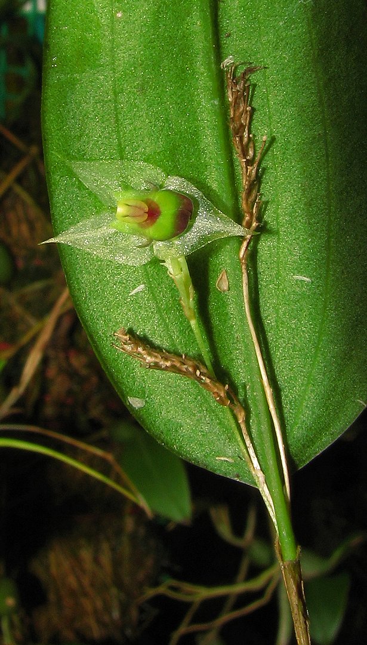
Who is nearer to the camera, the green leaf at 154,472 or the brown plant debris at 244,139?
Answer: The brown plant debris
Depth to the flower stem, please. (Unit: inches)
Answer: ~2.3 inches
Figure out whether point 68,529 or point 320,10 is nearer the camera.
Answer: Point 320,10
I want to know how far point 175,469 is from the camera. (Unit: inches)
Answer: ~3.5 inches
From the camera, how far is point 299,436? (Unit: inches)
Answer: ~2.4 inches
How far would I have to move to get from the brown plant debris at 244,139 to the flower stem at 188,301 in a straight line? (Unit: inches)
Answer: ~0.5 inches
Distance, point 68,529 to the green leaf at 154,472? (Unit: inches)
Answer: ~1.1 inches
